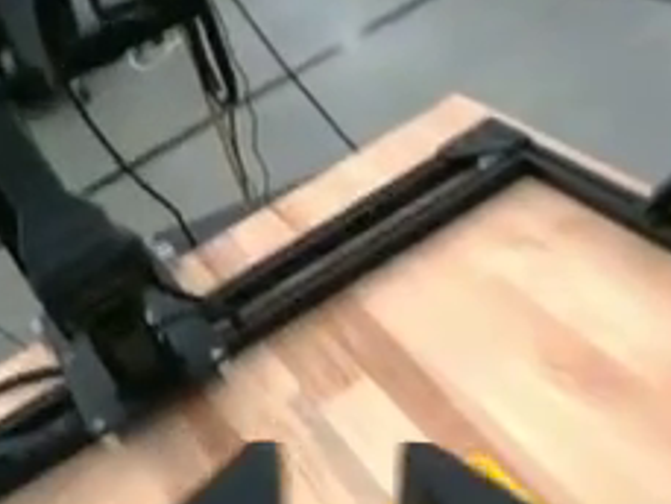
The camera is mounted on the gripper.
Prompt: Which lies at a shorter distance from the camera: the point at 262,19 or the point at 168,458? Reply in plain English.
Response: That would be the point at 168,458.

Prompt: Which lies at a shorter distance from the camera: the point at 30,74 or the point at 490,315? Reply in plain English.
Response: That would be the point at 30,74.

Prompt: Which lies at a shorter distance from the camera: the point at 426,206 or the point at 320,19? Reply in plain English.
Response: That would be the point at 426,206.

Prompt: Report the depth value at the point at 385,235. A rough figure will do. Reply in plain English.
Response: About 82 cm.

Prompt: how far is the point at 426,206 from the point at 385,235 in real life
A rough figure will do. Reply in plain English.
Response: 5 cm or so.

